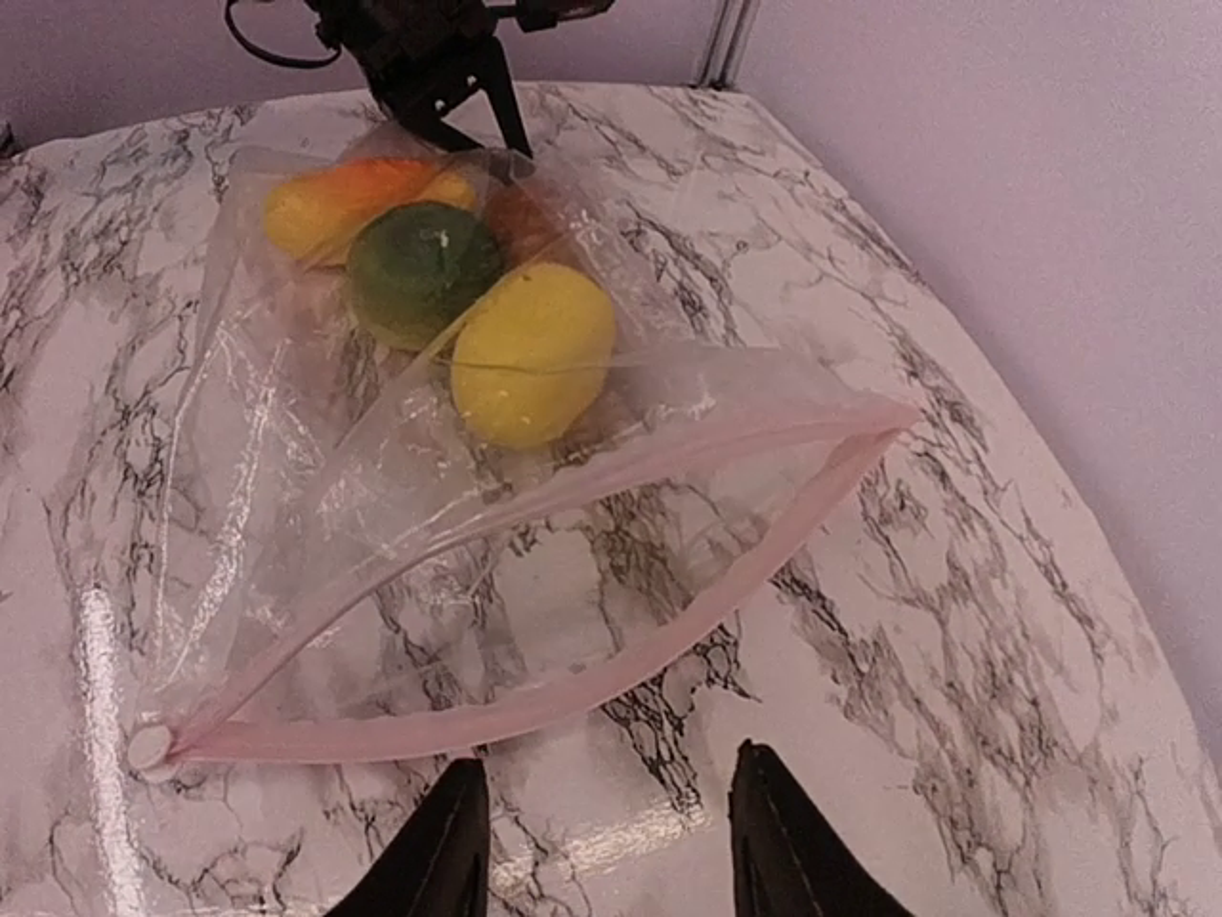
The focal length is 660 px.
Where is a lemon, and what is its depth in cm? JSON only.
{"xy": [537, 342], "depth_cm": 24.5}
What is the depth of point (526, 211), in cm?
33.0
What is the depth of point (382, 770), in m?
0.199
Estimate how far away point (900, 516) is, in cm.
30.4
